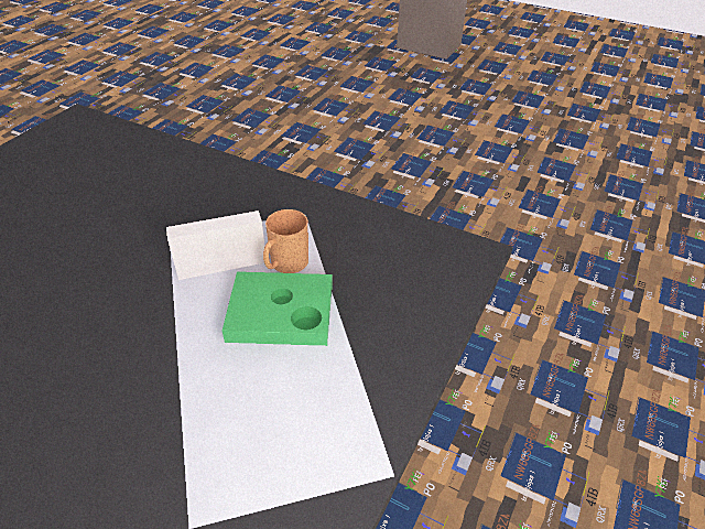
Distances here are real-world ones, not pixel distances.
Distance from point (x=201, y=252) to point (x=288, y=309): 19.7 cm
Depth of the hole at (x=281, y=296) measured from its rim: 1.9 cm
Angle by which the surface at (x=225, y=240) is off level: 90°
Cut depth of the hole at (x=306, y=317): 2.7 cm
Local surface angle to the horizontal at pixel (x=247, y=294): 0°
